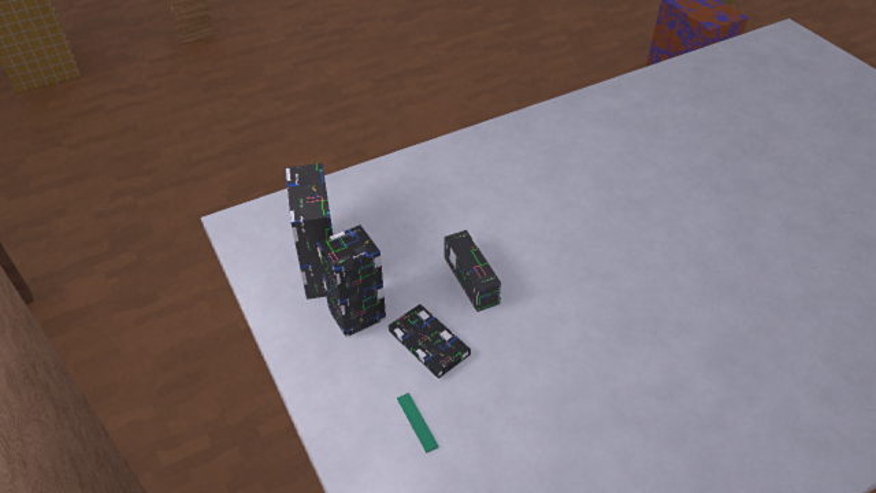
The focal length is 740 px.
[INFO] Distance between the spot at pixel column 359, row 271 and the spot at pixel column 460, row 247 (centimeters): 22.7
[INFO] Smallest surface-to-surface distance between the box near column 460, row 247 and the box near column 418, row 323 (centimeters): 6.8
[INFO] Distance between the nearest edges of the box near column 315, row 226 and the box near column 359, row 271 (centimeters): 2.1
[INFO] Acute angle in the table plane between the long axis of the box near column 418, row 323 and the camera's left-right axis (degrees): 49
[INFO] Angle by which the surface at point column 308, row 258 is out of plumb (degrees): 0
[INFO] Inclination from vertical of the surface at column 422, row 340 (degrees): 90
